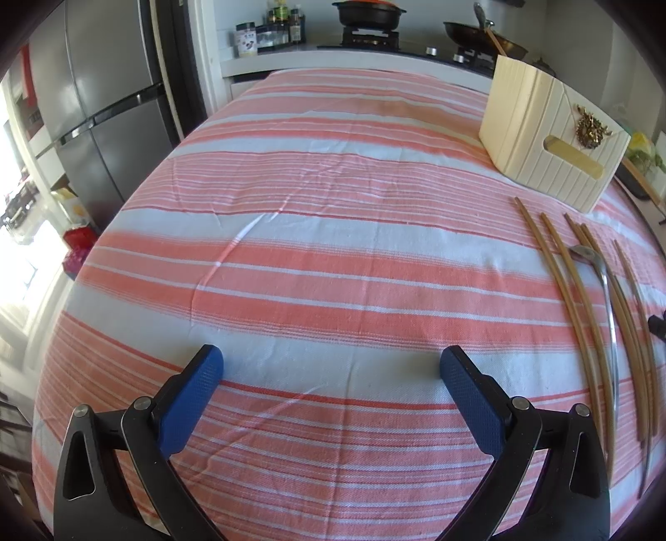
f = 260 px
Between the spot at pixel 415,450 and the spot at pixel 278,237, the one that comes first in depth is the spot at pixel 415,450.
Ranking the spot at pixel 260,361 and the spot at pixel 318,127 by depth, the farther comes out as the spot at pixel 318,127.
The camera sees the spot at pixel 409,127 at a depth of twenty-five centimetres.
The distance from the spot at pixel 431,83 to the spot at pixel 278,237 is fifty-six centimetres.
